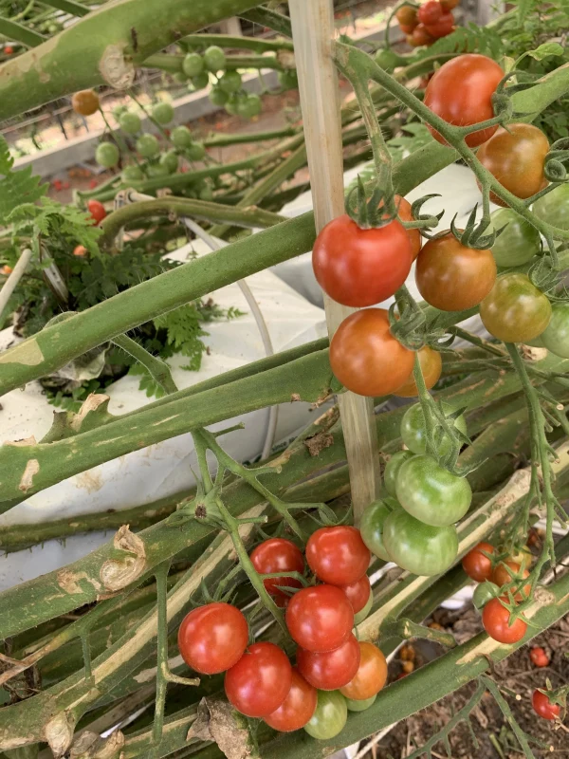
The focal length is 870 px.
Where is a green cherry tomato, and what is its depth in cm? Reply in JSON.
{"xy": [419, 545], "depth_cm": 34.6}
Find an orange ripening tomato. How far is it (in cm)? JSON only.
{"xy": [465, 94], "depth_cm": 28.9}
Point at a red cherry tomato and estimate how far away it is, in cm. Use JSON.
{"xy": [360, 261], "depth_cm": 26.5}
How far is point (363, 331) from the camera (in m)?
0.291
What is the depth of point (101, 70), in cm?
29.1
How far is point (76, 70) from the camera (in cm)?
29.1
